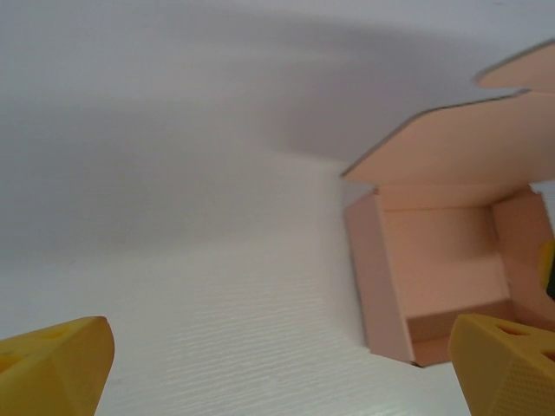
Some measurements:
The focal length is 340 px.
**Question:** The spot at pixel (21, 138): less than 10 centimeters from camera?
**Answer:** no

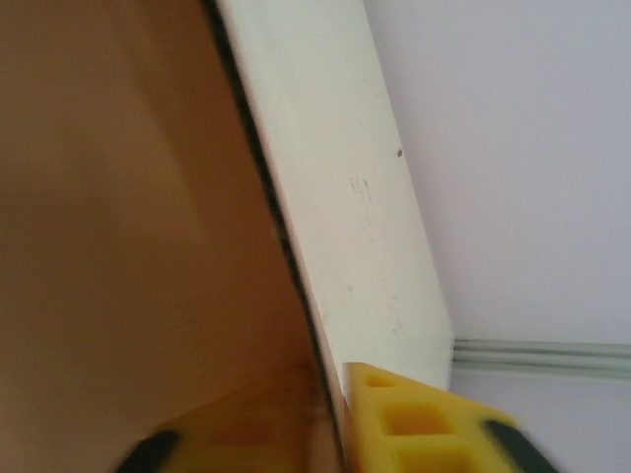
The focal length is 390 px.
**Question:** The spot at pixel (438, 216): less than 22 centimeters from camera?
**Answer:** no

